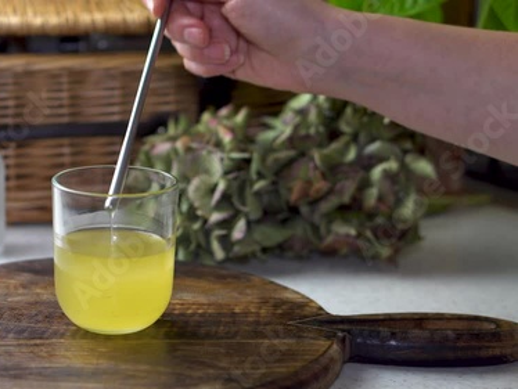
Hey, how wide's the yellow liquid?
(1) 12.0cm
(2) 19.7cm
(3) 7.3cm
(3)

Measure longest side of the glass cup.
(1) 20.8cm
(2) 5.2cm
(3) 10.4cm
(3)

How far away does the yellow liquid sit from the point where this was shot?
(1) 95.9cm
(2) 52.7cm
(1)

